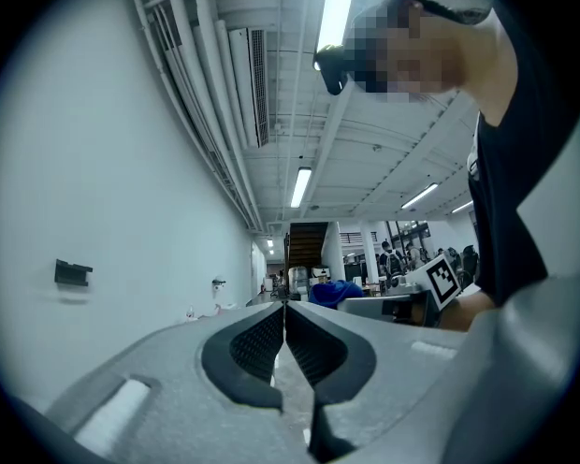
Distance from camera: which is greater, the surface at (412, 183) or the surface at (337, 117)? the surface at (412, 183)
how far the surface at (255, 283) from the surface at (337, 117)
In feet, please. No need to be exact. 14ft
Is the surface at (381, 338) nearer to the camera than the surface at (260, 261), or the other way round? the surface at (381, 338)
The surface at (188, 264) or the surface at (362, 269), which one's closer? the surface at (188, 264)
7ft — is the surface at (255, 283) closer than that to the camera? no
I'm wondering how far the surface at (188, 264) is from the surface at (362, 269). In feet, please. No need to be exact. 14ft
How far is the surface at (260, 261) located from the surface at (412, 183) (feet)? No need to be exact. 15ft
